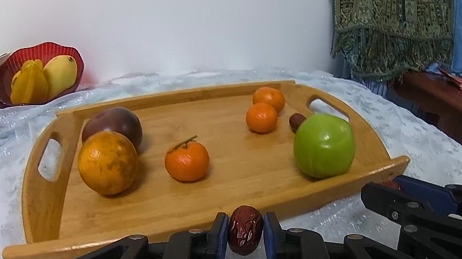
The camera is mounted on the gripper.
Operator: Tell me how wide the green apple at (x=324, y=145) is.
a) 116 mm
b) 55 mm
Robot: b)
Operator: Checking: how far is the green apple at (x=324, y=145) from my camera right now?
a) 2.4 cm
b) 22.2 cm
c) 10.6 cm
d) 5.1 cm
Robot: b)
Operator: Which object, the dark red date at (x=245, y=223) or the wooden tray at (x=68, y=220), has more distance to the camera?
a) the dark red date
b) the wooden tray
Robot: b)
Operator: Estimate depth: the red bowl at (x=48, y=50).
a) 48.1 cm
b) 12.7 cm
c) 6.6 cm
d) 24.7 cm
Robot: a)
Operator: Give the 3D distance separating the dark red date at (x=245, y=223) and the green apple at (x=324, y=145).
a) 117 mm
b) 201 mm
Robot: a)
